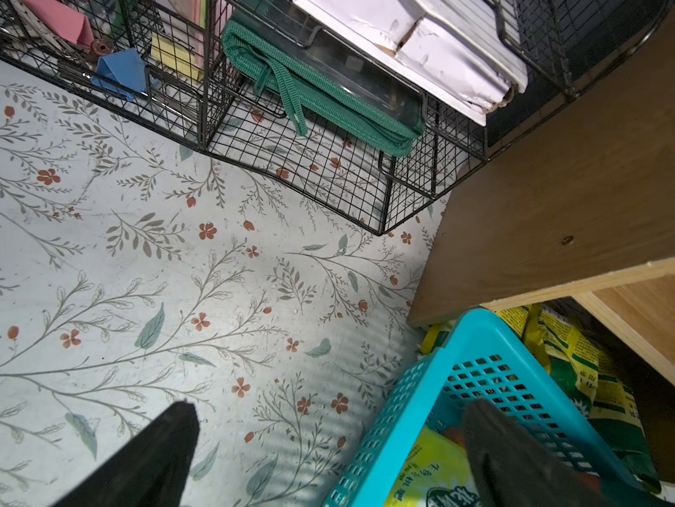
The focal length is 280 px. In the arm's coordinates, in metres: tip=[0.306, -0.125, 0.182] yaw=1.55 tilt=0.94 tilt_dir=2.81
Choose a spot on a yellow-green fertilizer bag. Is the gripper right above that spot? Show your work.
Yellow-green fertilizer bag: at (435, 479)
Spot straight below the gripper: (248, 396)
Offset right in the image ≈ 0.121 m
Offset up in the image ≈ -0.049 m
Image right, in the arm's axes = (cos(yaw), sin(yaw)) = (cos(1.55), sin(1.55)) = (0.021, 1.000)
Image up, in the arm's axes = (-sin(yaw), cos(yaw)) = (-1.000, 0.021)
Move = offset right × image right + offset up × image up = 0.121 × (0.021, 1.000) + (-0.049) × (-1.000, 0.021) = (0.052, 0.120) m
Target = tip + move = (0.306, -0.125) + (0.052, 0.120) = (0.358, -0.005) m
Distance to move = √(0.052² + 0.120²) = 0.131 m
Lined up (within 0.02 m)? 0.131 ≥ 0.02, so no
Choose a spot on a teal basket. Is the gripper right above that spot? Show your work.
Teal basket: at (483, 365)
Spot straight below the gripper: (248, 396)
Offset right in the image ≈ 0.193 m
Offset up in the image ≈ 0.023 m
Image right, in the arm's axes = (cos(yaw), sin(yaw)) = (cos(1.55), sin(1.55)) = (0.021, 1.000)
Image up, in the arm's axes = (-sin(yaw), cos(yaw)) = (-1.000, 0.021)
Move = offset right × image right + offset up × image up = 0.193 × (0.021, 1.000) + 0.023 × (-1.000, 0.021) = (-0.019, 0.193) m
Target = tip + move = (0.306, -0.125) + (-0.019, 0.193) = (0.287, 0.068) m
Distance to move = √((-0.019)² + 0.193²) = 0.194 m
Lined up (within 0.02 m)? 0.194 ≥ 0.02, so no
